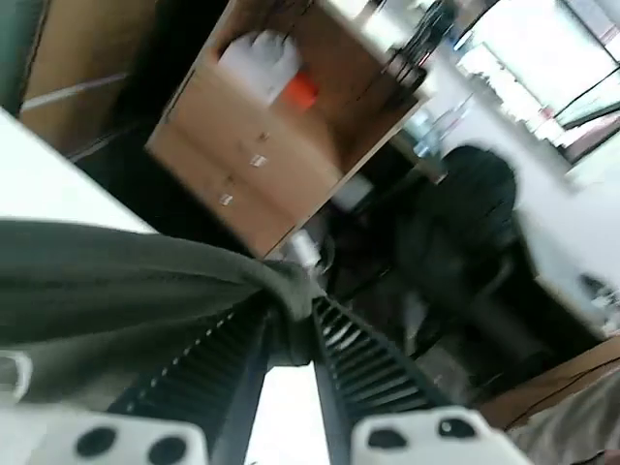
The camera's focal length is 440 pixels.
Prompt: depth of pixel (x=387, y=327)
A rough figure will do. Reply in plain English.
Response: 2.0 metres or so.

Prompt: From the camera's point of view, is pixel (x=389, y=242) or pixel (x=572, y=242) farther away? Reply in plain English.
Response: That would be pixel (x=572, y=242).

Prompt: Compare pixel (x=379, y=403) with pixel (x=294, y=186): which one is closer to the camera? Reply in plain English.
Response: Pretty sure it's pixel (x=379, y=403).

